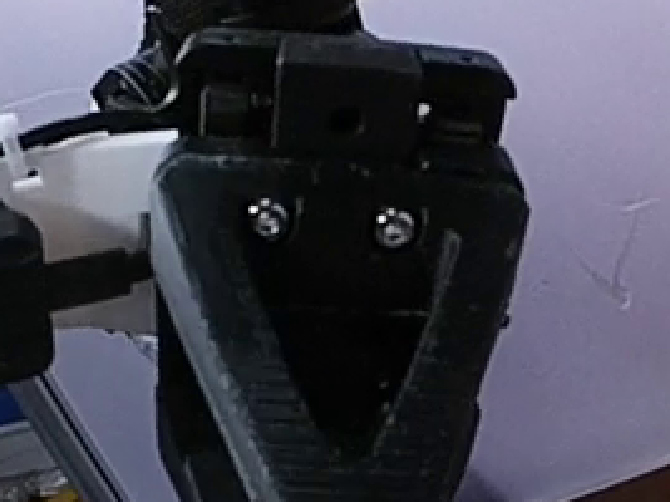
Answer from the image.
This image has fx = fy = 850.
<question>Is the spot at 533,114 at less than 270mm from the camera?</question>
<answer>no</answer>
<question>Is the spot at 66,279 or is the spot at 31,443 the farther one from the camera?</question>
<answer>The spot at 31,443 lies farther out.</answer>
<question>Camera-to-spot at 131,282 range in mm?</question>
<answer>Roughly 172mm from the viewpoint.</answer>
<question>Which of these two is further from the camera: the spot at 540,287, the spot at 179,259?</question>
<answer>The spot at 540,287.</answer>
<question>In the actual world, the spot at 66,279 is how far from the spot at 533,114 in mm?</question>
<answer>Straight line: 541mm.</answer>
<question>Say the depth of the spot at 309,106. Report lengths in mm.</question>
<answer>About 148mm.</answer>
